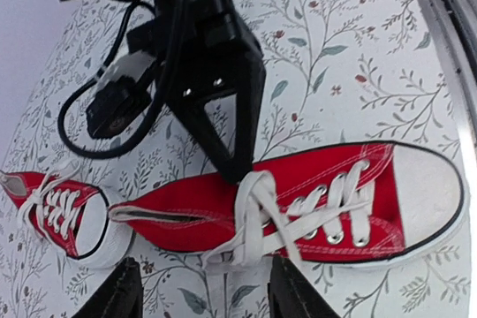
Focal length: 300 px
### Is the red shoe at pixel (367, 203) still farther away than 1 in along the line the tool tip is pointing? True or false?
True.

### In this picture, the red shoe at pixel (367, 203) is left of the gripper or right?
Right.

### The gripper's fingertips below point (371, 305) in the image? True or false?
False.

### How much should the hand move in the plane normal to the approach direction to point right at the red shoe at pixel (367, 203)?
3.8 in to the right, 1.0 in down.

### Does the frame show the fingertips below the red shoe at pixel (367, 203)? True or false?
True.

